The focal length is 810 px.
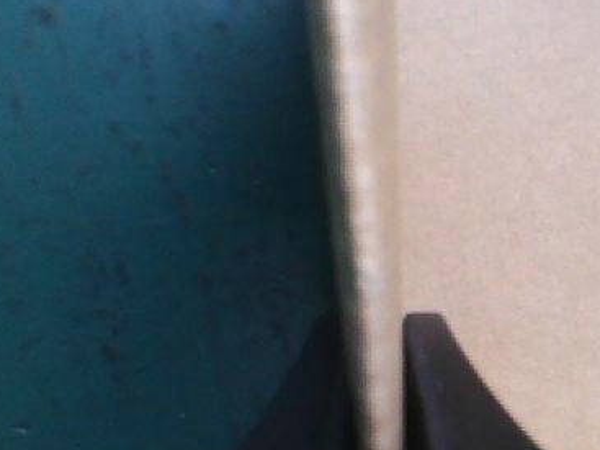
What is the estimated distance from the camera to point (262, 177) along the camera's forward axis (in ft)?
0.599

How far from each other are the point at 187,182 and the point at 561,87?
8.5 centimetres

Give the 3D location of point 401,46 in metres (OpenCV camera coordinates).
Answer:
(0.021, -0.038, 0.167)

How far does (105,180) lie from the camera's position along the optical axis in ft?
0.597

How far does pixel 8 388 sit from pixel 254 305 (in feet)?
0.190

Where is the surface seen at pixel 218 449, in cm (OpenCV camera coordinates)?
(-1.9, 5.3, 20.0)

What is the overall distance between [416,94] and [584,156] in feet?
0.136

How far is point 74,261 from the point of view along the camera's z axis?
0.187 m

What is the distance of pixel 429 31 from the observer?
6.57 inches

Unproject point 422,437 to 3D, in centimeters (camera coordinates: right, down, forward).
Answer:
(1.3, 2.3, 8.7)

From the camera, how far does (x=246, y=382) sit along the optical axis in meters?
0.196

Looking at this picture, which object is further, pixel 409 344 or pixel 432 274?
pixel 432 274

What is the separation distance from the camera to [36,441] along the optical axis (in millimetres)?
199

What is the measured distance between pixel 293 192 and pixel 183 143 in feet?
0.087

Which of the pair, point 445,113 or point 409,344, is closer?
point 409,344

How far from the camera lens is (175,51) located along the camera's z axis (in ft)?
0.573

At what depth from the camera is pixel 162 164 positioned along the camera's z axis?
0.181 meters

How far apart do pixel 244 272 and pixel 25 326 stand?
0.050m

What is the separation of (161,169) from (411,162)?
0.181ft

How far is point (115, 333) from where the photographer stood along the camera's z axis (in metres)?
0.192
